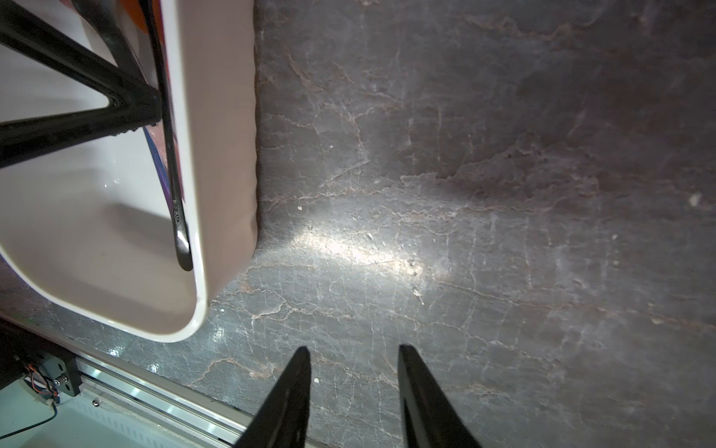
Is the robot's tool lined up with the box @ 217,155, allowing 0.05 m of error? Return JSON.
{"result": false}
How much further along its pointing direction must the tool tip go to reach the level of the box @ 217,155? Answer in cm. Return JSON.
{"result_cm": 5.7}
